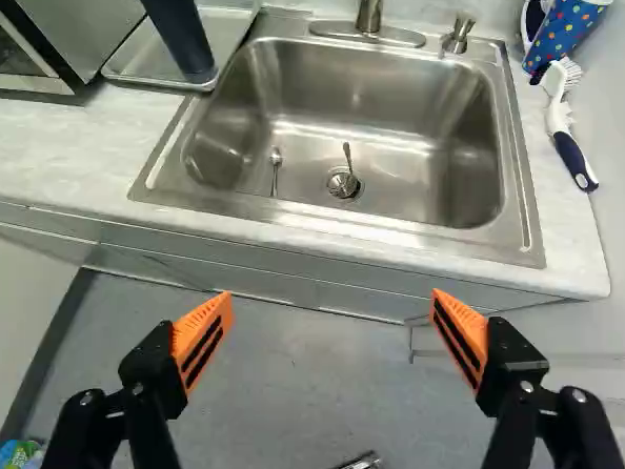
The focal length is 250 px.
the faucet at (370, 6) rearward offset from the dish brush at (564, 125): 8 cm.
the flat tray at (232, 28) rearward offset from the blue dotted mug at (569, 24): 19 cm.
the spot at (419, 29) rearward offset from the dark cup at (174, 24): 13 cm.
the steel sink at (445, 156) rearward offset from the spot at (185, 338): 50 cm.
